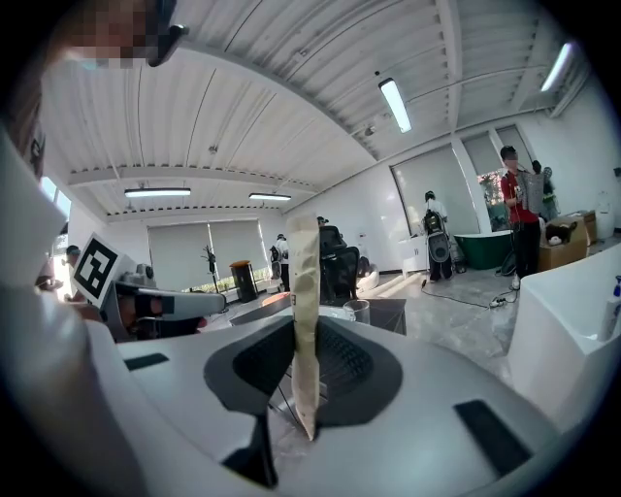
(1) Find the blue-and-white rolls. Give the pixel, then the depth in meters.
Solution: can't see any blue-and-white rolls
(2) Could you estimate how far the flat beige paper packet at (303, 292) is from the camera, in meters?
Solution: about 0.1m
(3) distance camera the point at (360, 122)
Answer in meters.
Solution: about 2.0m
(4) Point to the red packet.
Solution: not in frame
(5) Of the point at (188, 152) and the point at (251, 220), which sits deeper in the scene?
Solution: the point at (251, 220)
